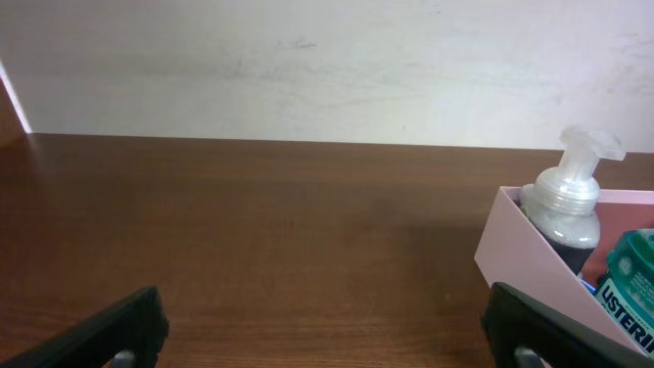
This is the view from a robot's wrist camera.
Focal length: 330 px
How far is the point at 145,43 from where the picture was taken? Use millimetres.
around 554mm
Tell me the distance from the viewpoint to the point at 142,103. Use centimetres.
around 60.7cm
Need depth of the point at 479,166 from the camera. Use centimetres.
around 56.2cm
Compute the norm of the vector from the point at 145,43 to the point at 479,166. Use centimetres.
around 60.2cm
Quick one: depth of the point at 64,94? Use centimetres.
around 59.8cm
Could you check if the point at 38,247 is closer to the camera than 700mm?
yes
